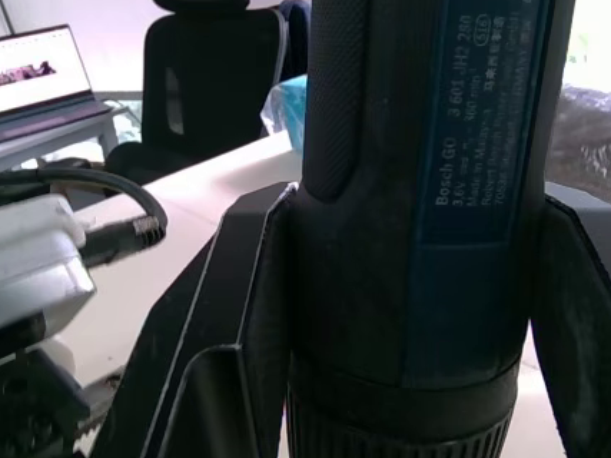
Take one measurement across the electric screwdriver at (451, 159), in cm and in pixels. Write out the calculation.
Real span ≈ 3.1 cm
Endpoints: (304, 147), (542, 168)
Span in the image = √((542 − 304)² + (168 − 147)²) = 239 px
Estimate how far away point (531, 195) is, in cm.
7.3
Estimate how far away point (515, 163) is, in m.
0.069
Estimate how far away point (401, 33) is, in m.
0.065
